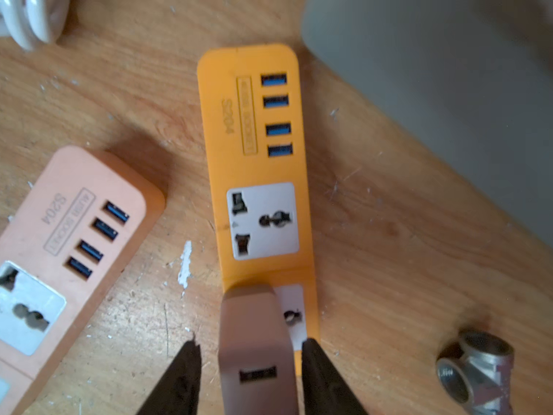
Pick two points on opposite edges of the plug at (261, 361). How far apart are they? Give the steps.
Actual size ≈ 2.5 cm
Edge pixels: (219, 365), (293, 359)
Apparent size = √((293 − 219)² + (365 − 359)²) = 74 px
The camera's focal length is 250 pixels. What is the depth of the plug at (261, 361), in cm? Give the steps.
Distance from the camera = focal length × actual size / apparent size = 250 × 2.5 / 74 = 8.4 cm
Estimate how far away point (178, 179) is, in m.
0.15
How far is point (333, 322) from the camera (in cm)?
16.3
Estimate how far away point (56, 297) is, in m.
0.12
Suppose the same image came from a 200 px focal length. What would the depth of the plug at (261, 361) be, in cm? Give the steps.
Distance from the camera = focal length × actual size / apparent size = 200 × 2.5 / 74 = 6.8 cm
